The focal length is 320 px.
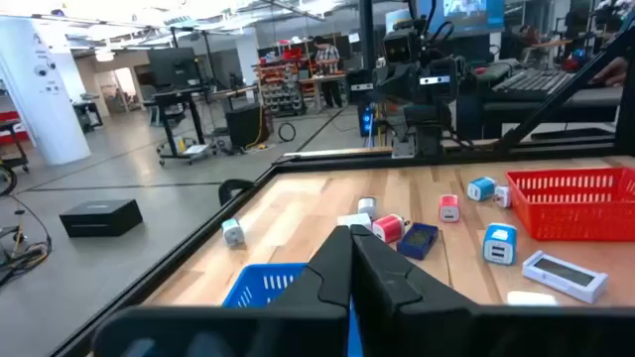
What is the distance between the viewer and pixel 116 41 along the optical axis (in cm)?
461.5

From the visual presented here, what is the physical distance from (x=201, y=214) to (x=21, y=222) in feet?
5.881

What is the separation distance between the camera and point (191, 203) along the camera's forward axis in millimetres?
2899

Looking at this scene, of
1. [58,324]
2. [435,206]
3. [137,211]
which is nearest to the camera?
[435,206]

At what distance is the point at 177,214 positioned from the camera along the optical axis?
107.49 inches

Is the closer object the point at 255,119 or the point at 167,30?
the point at 255,119

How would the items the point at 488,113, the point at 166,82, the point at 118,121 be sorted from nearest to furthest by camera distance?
1. the point at 488,113
2. the point at 166,82
3. the point at 118,121

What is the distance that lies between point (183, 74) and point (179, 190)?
1.321m

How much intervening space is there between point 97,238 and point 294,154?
243.1 centimetres

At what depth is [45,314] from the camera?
1.717 m

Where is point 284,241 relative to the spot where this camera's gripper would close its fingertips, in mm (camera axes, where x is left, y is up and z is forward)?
(65, -72, 380)

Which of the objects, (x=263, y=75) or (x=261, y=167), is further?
(x=263, y=75)

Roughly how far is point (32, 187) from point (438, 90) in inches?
192.14

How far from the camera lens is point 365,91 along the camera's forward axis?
0.575 m

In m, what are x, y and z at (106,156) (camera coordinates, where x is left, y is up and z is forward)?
(3.284, 0.389, 4.893)

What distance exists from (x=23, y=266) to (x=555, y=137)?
312.5cm

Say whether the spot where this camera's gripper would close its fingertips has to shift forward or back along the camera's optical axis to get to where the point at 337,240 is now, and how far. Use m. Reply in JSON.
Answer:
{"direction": "back", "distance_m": 0.019}

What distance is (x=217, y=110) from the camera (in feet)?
16.143

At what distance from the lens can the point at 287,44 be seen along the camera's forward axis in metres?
4.657

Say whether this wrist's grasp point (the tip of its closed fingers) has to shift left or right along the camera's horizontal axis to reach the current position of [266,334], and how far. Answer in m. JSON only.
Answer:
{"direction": "left", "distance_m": 0.016}

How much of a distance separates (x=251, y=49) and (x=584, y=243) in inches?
197.58

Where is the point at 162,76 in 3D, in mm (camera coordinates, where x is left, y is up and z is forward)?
(1707, 1129, 3443)

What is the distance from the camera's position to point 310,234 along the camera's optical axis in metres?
0.499

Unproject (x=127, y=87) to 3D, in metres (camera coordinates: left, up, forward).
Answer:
(2.978, 1.448, 4.916)

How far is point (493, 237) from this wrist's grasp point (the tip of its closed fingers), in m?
0.323

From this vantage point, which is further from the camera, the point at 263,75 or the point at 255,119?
the point at 263,75

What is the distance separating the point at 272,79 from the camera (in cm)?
475.3
